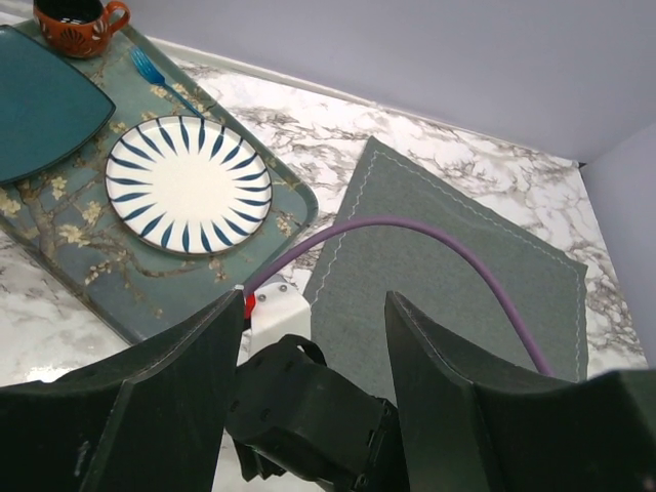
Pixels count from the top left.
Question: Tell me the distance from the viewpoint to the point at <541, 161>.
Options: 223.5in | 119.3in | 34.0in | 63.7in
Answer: 34.0in

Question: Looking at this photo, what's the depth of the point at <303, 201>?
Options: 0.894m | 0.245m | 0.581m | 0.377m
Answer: 0.581m

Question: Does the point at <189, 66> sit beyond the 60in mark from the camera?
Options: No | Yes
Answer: No

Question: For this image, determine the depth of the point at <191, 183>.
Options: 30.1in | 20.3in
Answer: 20.3in

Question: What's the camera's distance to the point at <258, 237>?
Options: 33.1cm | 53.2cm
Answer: 53.2cm

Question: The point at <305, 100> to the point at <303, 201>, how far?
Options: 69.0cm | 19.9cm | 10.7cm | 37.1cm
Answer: 19.9cm

